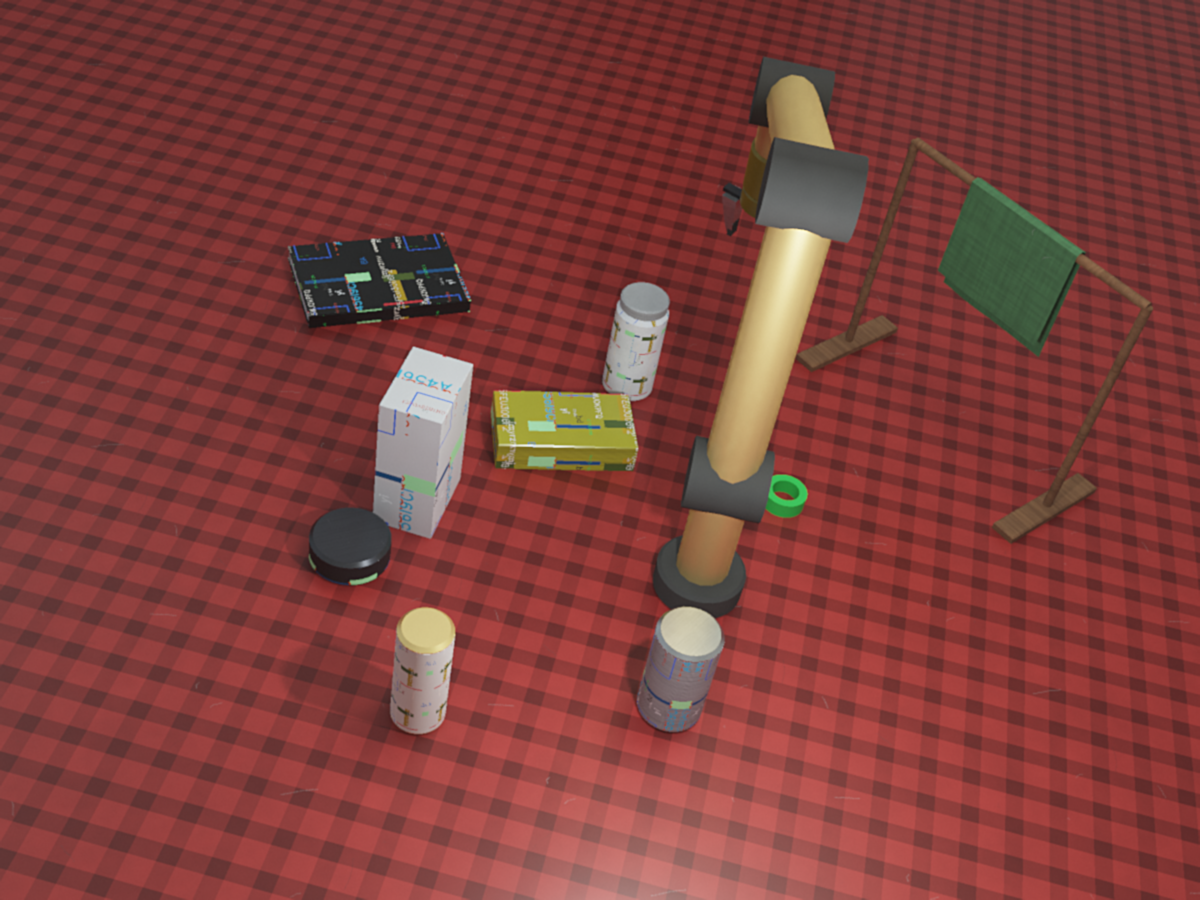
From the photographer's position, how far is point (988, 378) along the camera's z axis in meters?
1.96

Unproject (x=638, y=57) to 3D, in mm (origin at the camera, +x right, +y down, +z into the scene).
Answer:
(62, -628, 2407)

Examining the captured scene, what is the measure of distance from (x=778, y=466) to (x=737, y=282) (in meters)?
0.35

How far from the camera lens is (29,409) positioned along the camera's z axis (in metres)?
1.67

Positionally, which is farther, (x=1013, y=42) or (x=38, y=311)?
(x=1013, y=42)

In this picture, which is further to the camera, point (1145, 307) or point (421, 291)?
point (421, 291)

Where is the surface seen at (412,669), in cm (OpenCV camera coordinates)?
(-17.1, 20.0, 137.1)

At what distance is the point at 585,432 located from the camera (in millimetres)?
1719

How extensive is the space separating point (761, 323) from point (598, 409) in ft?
1.43

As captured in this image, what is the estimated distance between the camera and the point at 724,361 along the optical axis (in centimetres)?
190.4

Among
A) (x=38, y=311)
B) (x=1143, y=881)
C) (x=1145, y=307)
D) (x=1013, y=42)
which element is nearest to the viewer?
(x=1143, y=881)

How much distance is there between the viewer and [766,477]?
147.8cm

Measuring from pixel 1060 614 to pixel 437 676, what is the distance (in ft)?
2.38

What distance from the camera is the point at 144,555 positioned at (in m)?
1.55

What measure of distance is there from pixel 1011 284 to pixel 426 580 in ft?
2.40

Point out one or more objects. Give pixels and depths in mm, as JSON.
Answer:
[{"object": "box", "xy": [563, 431], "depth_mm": 1715}]

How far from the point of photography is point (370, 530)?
157.3 centimetres

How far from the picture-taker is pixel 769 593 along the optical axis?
1637 mm
